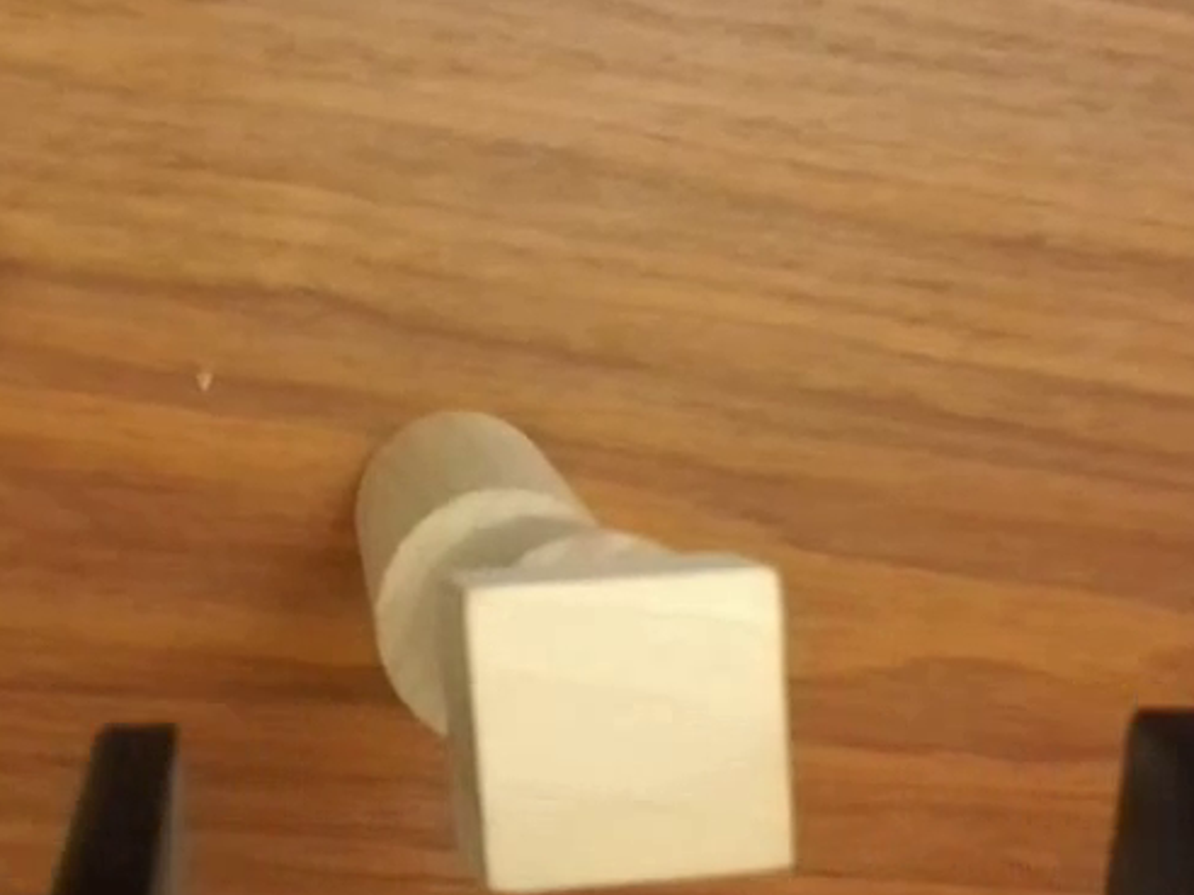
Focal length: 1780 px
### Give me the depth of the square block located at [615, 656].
about 17.9 centimeters

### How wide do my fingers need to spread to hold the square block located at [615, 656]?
about 3.4 centimeters

